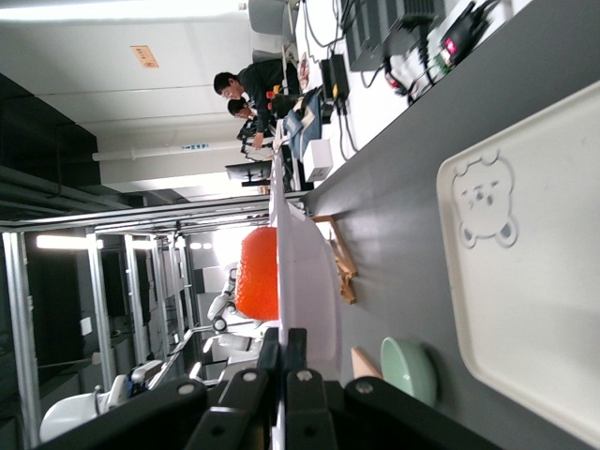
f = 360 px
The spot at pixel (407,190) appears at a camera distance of 59.9cm.
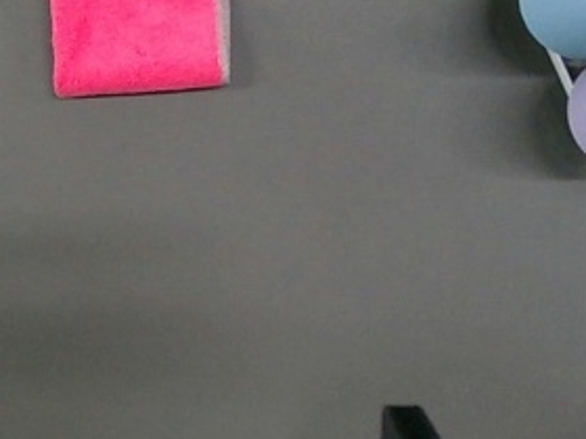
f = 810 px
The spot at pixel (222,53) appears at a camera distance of 54.6cm.
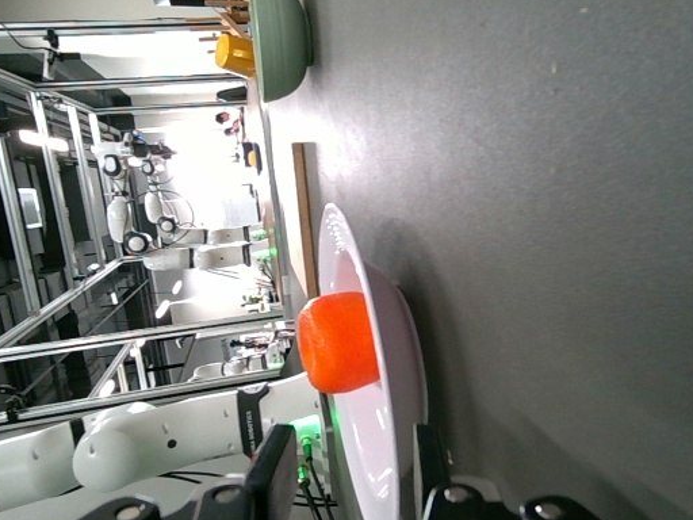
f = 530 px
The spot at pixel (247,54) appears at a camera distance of 101.1cm.
